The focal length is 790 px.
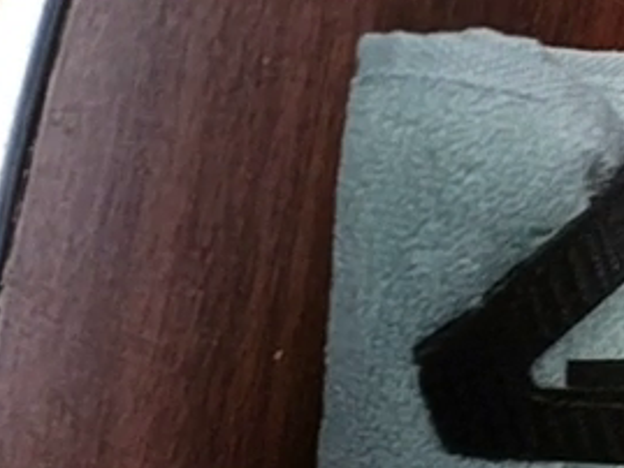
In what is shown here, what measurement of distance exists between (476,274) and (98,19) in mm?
76

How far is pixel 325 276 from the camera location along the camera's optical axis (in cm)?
14.1

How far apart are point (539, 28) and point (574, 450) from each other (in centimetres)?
8.0

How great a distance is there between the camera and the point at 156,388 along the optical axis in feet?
0.454

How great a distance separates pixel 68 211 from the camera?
0.132m

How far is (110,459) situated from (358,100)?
0.260ft

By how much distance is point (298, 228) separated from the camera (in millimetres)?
139

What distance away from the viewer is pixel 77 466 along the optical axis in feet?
0.452

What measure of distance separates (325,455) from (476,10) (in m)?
0.084

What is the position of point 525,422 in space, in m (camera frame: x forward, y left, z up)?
(0.106, -0.030, -0.027)

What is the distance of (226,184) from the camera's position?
0.136m

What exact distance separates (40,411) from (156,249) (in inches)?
1.47

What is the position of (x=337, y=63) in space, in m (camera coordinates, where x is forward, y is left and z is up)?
(0.137, -0.004, 0.030)

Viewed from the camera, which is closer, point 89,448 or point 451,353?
point 451,353

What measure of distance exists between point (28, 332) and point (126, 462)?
0.098 ft

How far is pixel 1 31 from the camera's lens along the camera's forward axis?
4.98 inches

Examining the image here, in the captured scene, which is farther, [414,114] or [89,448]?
[89,448]

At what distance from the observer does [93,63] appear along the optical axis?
130mm

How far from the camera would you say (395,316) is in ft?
0.379

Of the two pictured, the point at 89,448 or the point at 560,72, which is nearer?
the point at 560,72

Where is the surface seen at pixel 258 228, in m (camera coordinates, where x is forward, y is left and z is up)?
(0.138, 0.009, 0.001)
